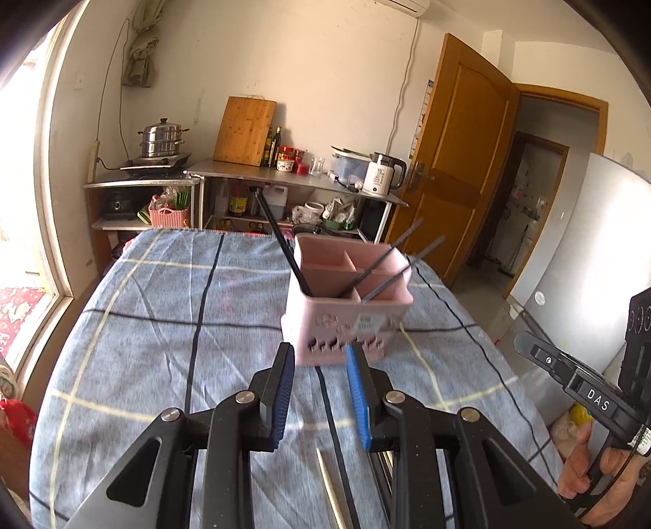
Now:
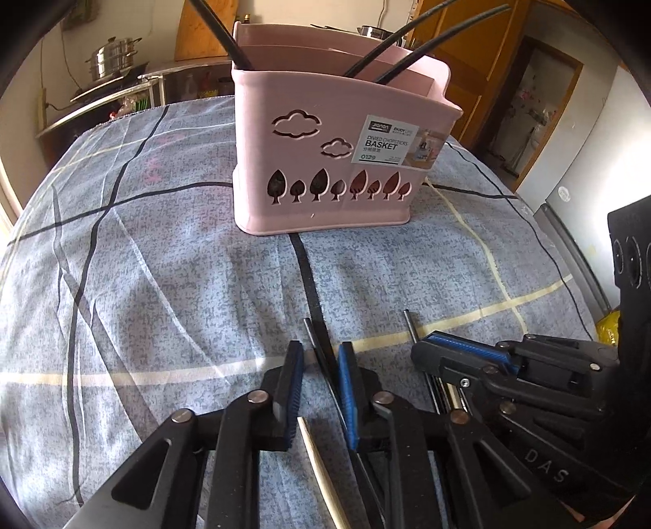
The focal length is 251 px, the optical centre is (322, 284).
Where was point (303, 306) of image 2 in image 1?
[321, 403]
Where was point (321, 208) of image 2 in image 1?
[332, 354]
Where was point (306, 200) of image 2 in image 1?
[325, 351]
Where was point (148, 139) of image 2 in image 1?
[214, 269]
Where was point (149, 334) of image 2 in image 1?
hidden
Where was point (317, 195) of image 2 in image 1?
[331, 348]
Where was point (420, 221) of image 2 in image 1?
[389, 359]
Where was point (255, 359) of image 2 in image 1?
[298, 423]
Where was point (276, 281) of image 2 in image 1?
[309, 390]
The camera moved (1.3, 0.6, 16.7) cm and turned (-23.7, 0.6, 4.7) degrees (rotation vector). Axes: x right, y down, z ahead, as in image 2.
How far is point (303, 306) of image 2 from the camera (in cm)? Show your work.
In image 1: (321, 403)
Lens distortion: too large to triangulate
Estimated depth: about 14.1 cm
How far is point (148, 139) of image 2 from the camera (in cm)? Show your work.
In image 1: (214, 269)
Lens distortion: too large to triangulate
Estimated depth: about 22.6 cm
